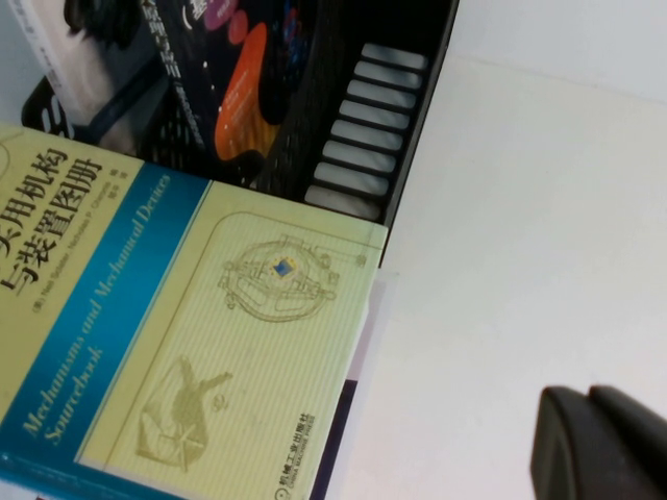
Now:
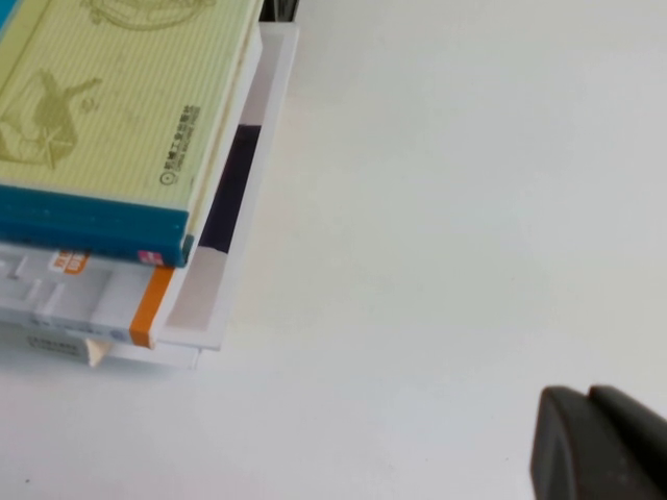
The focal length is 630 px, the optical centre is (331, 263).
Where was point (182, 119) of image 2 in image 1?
[298, 428]
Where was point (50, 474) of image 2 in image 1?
out of view
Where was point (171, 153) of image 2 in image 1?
[286, 467]
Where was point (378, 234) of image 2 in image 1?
[451, 481]
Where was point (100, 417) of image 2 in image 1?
out of view
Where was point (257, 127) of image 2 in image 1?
[355, 382]
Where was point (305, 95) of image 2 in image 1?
[397, 315]
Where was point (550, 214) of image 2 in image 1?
hidden
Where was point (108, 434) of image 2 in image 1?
out of view
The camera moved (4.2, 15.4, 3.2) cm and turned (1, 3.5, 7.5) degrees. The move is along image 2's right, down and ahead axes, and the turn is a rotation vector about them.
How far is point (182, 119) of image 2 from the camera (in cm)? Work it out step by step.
Same point in image 1: (298, 428)
Lens distortion: small
With the camera's turn undone = (298, 428) rotated by (-1, -3.5, -7.5) degrees = (282, 446)
Disparity in y = 446 - 119 = 327 px
Pixels from centre = 446 - 263 = 183 px
Depth = (focal length * move down - pixels from centre * move ahead) / disparity = (630 * 15.4 - 183 * 3.2) / 327 = (9702 - 585.6) / 327 = 9116.4 / 327 = 27.9 cm
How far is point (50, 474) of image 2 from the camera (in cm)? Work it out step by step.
Same point in image 1: out of view, so can't triangulate
Depth by eye: about 30.7 cm
